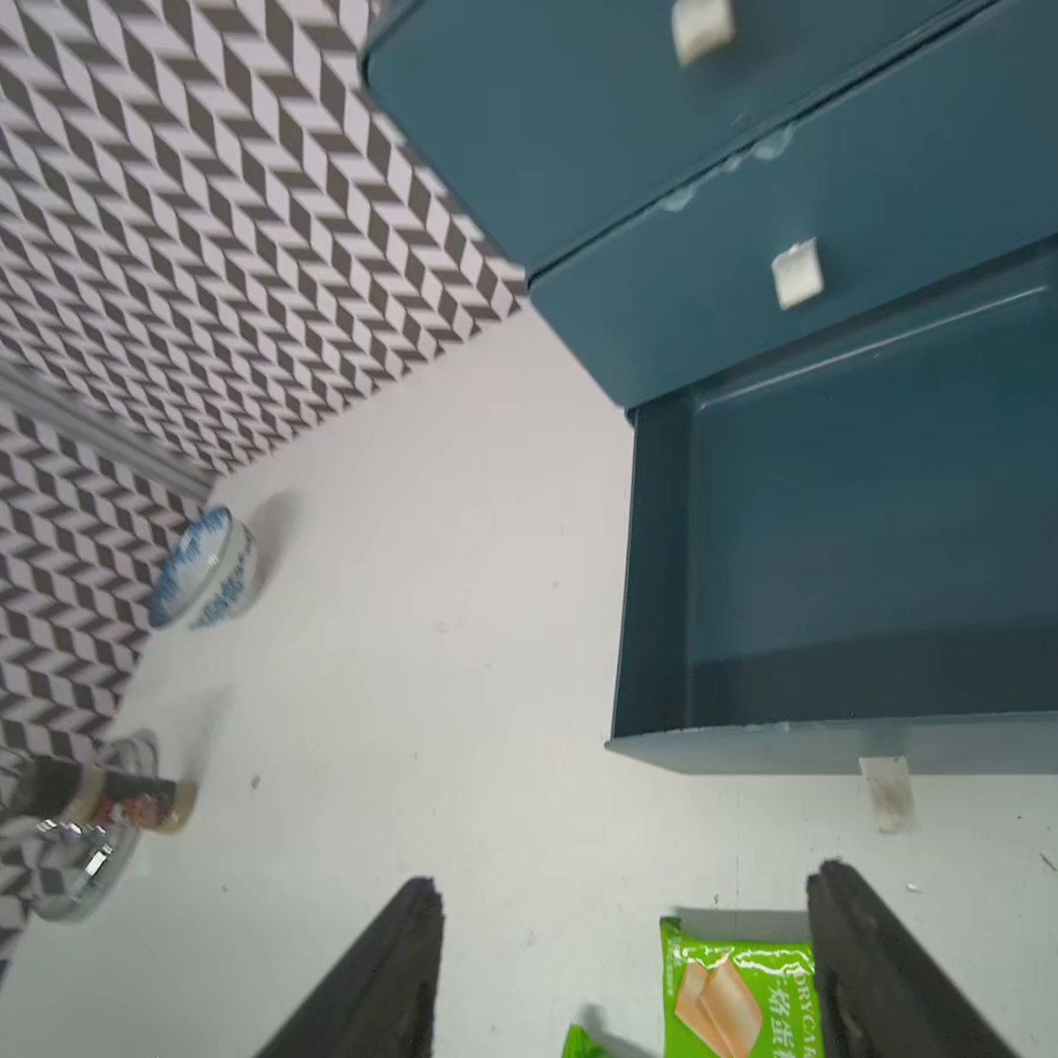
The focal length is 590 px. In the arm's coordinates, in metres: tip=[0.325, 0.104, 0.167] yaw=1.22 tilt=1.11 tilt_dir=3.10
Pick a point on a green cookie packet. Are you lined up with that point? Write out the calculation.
Green cookie packet: at (742, 1008)
Where the gripper would land, going straight down: (826, 925)
Gap right in the image ≈ -0.033 m
Gap up in the image ≈ -0.025 m
Image right, in the arm's axes = (cos(yaw), sin(yaw)) = (cos(1.22), sin(1.22)) = (0.344, 0.939)
Image up, in the arm's axes = (-sin(yaw), cos(yaw)) = (-0.939, 0.344)
Move = gap right × image right + gap up × image up = -0.033 × (0.344, 0.939) + (-0.025) × (-0.939, 0.344) = (0.012, -0.040) m
Target = tip + move = (0.325, 0.104) + (0.012, -0.040) = (0.337, 0.064) m
Distance to move = √(0.012² + (-0.040)²) = 0.042 m
Lined up (within 0.02 m)? 0.042 ≥ 0.02, so no
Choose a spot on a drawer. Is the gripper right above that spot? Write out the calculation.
Drawer: at (972, 152)
Where the gripper would land, going straight down: (826, 925)
Gap right in the image ≈ 0.103 m
Gap up in the image ≈ 0.181 m
Image right, in the arm's axes = (cos(yaw), sin(yaw)) = (cos(1.22), sin(1.22)) = (0.344, 0.939)
Image up, in the arm's axes = (-sin(yaw), cos(yaw)) = (-0.939, 0.344)
Move = gap right × image right + gap up × image up = 0.103 × (0.344, 0.939) + 0.181 × (-0.939, 0.344) = (-0.135, 0.159) m
Target = tip + move = (0.325, 0.104) + (-0.135, 0.159) = (0.190, 0.263) m
Distance to move = √((-0.135)² + 0.159²) = 0.209 m
Lined up (within 0.02 m)? 0.209 ≥ 0.02, so no
